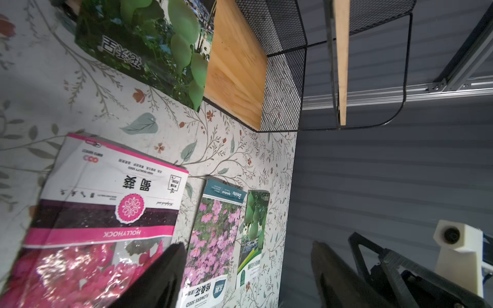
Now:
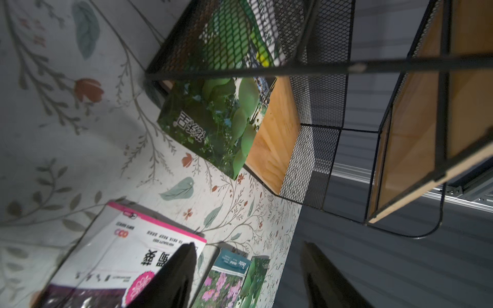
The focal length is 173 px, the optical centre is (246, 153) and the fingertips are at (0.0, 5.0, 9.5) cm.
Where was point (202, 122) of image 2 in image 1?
[133, 48]
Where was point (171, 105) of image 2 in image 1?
[87, 28]
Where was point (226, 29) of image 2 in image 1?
out of view
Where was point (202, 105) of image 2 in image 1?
[125, 29]
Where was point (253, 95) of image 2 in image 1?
[189, 19]
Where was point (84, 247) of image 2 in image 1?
[58, 170]
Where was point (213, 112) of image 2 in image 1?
[144, 38]
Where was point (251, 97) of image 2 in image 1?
[188, 22]
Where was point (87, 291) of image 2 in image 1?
[77, 204]
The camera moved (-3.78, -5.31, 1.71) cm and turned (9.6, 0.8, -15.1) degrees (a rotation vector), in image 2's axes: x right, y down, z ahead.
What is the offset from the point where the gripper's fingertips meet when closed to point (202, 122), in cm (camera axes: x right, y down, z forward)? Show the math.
Match in image 1: (133, 48)
Lens distortion: small
Without the rotation = (133, 48) rotated by (-9.6, -0.8, 15.1) degrees = (165, 60)
Disparity in y = 60 - 122 = -62 px
Pixels from centre = 60 - 153 = -93 px
Depth = (focal length × move down - pixels from centre × move ahead) / disparity = (173 × (-5.31) - (-93) × 1.71) / (-62) = (-918.63 - (-159.03)) / (-62) = -759.6 / (-62) = 12.3 cm
Right of the camera = (x - centre x) × depth / focal length = (202 - 246) × 12.3 / 173 = -3.1 cm
Down from the camera = (y - centre y) × depth / focal length = (122 - 153) × 12.3 / 173 = -2.2 cm
Offset = (right, down, depth) - fingertips = (-3.1, -2.2, 12.3) - (0.0, 5.0, 9.5) = (-3.1, -7.2, 2.8) cm
Between the fingers? no
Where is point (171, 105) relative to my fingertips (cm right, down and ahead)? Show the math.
Match in image 1: (87, 28)
Lens distortion: small
Without the rotation = (87, 28) rotated by (-9.6, -0.8, 15.1) degrees = (132, 34)
Disparity in y = 34 - 105 = -71 px
Pixels from centre = 34 - 153 = -119 px
Depth = (focal length × move down - pixels from centre × move ahead) / disparity = (173 × (-5.31) - (-119) × 1.71) / (-71) = (-918.63 - (-203.49)) / (-71) = -715.14 / (-71) = 10.1 cm
Right of the camera = (x - centre x) × depth / focal length = (171 - 246) × 10.1 / 173 = -4.4 cm
Down from the camera = (y - centre y) × depth / focal length = (105 - 153) × 10.1 / 173 = -2.8 cm
Offset = (right, down, depth) - fingertips = (-4.4, -2.8, 10.1) - (0.0, 5.0, 9.5) = (-4.4, -7.8, 0.6) cm
Between the fingers? no
